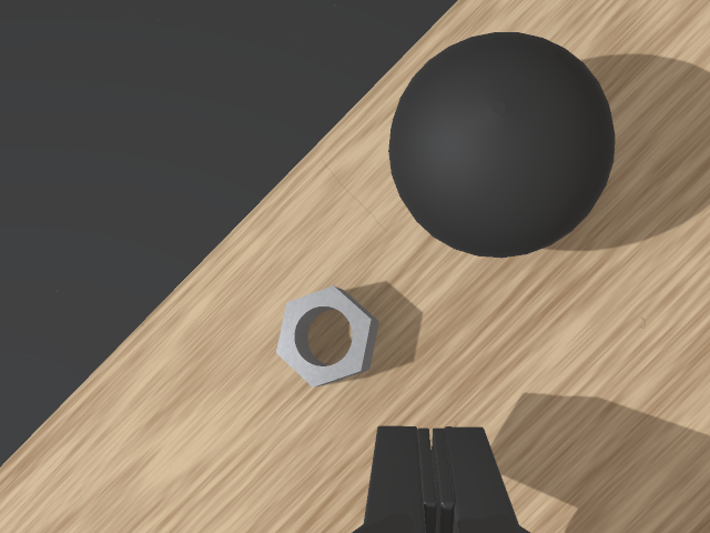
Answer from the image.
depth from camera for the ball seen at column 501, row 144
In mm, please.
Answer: 107mm, roughly.
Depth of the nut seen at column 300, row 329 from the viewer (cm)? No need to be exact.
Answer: 15cm from the camera.
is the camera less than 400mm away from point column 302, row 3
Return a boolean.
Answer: false
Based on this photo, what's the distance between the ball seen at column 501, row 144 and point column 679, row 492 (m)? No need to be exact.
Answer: I'd say 0.08m.
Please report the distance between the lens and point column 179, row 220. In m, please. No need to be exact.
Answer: 0.91m.
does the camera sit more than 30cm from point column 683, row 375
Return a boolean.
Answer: false
